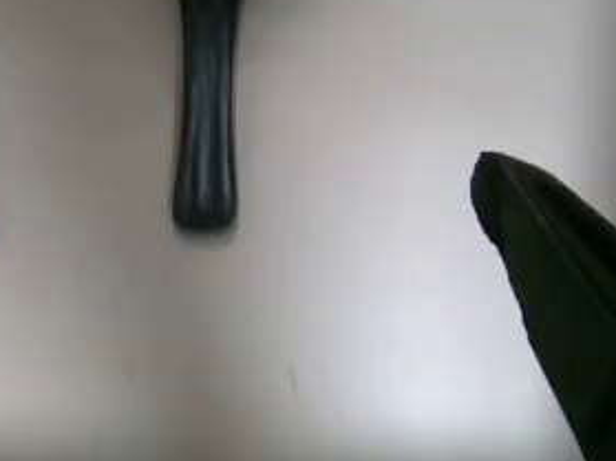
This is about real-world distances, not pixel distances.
1. Find the distance between the point at <235, 453> and the point at <16, 133>. Answer in a sentence.
It comes to 5.8 inches.
2. what is distance of the point at <197, 5> to the camera
Tell me briefly.
Around 8.9 inches.
3. i need the depth for the point at <486, 318>
Tell me briefly.
About 11.1 inches from the camera.
4. What is the depth value of the point at <239, 420>? Tell me briefly.
Roughly 11.0 inches.
5. Compare the depth of the point at <235, 453> and the point at <16, 133>; which is closer to the camera? Tell me briefly.
Looks like the point at <16, 133>.
6. From the camera, how far is the point at <334, 40>? Tell me briefly.
Roughly 9.7 inches from the viewpoint.
7. What depth would a depth sensor at the camera report for the point at <369, 25>? Tell me briefly.
Roughly 9.8 inches.
